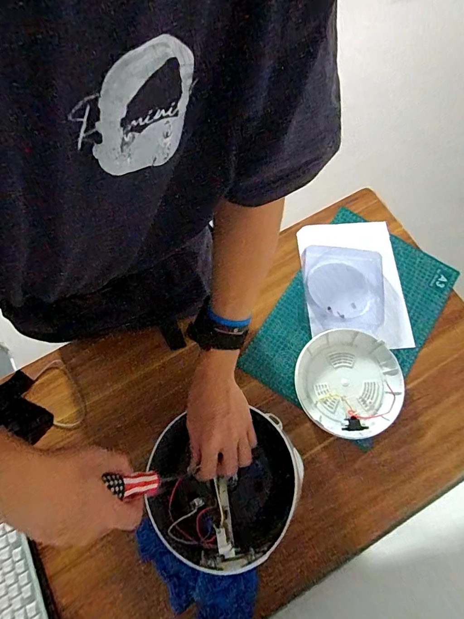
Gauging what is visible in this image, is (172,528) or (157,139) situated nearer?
(157,139)

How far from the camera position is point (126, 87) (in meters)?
0.20

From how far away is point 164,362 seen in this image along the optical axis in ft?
2.42

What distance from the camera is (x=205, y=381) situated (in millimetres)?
480

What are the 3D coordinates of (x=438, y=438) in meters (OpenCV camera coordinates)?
(0.385, 0.241, 0.662)

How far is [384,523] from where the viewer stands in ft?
2.17

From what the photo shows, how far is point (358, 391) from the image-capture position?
700 millimetres

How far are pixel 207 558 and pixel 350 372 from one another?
1.375ft

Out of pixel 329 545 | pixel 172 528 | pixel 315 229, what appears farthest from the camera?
pixel 315 229

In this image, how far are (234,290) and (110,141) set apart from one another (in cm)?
24.5

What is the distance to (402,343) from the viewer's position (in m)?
0.74

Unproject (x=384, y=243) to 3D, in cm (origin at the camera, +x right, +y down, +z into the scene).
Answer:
(35.7, -15.4, 83.1)

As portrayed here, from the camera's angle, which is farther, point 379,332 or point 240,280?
point 379,332

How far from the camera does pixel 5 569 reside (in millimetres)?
603

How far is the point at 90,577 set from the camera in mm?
607

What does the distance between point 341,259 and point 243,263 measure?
1.429ft

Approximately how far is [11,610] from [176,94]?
0.81 metres

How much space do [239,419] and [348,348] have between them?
353 mm

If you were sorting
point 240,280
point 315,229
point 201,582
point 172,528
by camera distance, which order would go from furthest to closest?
point 315,229 → point 201,582 → point 172,528 → point 240,280

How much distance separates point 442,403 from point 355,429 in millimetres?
182

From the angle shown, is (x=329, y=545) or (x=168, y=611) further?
(x=329, y=545)

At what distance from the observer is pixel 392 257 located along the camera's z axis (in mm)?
817

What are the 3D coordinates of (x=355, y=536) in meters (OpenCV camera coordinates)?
(0.231, 0.424, 0.664)
